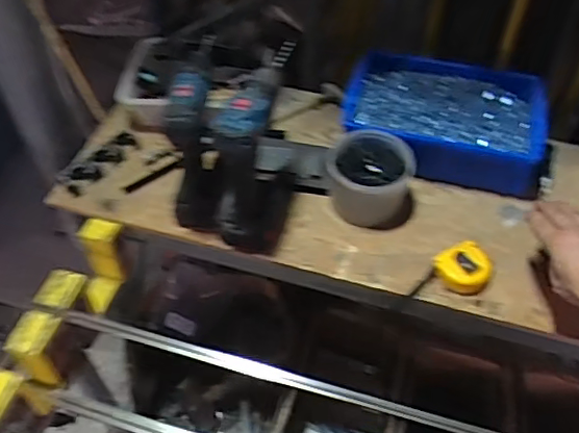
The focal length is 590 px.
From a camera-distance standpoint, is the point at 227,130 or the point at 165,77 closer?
the point at 227,130

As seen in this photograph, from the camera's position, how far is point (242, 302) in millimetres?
1308

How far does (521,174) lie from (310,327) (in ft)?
1.995

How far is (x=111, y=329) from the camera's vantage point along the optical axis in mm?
764

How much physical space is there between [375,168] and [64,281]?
45.8cm

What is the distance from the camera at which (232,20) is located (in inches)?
40.46

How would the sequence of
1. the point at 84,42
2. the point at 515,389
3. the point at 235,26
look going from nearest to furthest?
the point at 235,26 → the point at 515,389 → the point at 84,42

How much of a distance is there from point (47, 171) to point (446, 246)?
790mm

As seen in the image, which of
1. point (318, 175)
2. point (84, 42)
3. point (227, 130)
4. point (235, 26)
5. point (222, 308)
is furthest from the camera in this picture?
point (84, 42)

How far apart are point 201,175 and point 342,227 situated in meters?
0.220

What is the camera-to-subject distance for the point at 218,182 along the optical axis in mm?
870

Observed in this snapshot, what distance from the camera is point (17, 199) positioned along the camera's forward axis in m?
1.838

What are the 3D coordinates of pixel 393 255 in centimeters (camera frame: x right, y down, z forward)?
(14.5, 5.4, 82.7)

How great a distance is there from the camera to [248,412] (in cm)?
121.9

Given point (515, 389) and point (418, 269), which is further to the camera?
point (515, 389)

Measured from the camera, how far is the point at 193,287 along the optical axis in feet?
4.192

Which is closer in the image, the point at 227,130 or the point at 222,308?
the point at 227,130

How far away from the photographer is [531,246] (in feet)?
2.740

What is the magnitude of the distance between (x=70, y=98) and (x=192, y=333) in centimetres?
55.8

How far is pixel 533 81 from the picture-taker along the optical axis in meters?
0.950

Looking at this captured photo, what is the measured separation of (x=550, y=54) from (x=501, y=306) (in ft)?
1.970

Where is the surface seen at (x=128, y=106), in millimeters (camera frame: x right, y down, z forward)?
(-259, -177, 955)

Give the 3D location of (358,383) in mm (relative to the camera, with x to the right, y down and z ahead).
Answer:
(149, 361, 1279)
